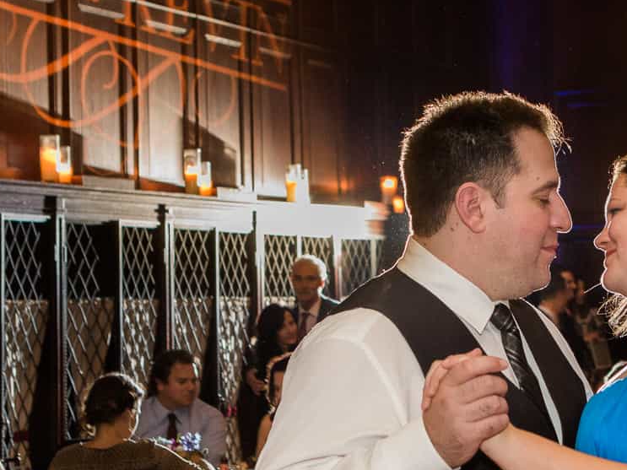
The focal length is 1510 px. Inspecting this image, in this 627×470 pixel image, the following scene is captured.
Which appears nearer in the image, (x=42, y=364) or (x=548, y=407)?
(x=548, y=407)

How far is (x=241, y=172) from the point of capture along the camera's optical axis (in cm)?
836

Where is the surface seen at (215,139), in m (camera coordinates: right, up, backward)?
(-0.52, 0.51, -8.16)

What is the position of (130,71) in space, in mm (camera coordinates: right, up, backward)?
(-904, 813, -7584)

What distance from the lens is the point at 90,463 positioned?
521 cm

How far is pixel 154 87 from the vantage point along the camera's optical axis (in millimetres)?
7735

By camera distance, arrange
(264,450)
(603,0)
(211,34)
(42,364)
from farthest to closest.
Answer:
1. (603,0)
2. (211,34)
3. (42,364)
4. (264,450)

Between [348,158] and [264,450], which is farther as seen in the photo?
[348,158]

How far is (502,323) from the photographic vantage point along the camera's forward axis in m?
2.02

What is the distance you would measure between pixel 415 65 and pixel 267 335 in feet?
10.7

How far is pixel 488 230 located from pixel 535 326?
31 centimetres

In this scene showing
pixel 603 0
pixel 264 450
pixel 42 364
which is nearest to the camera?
pixel 264 450

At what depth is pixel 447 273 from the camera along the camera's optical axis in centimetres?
198

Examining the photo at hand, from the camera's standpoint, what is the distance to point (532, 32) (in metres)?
11.0

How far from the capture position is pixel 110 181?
723 centimetres

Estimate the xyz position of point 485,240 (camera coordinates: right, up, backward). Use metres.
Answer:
(0.22, -0.01, -1.96)

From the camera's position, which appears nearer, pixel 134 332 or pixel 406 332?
pixel 406 332

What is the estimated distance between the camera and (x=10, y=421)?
21.7ft

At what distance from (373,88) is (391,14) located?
1.75ft

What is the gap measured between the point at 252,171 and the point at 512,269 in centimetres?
652

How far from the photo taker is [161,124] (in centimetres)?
776

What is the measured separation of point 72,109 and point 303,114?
6.53ft

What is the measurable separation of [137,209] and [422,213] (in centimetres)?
531
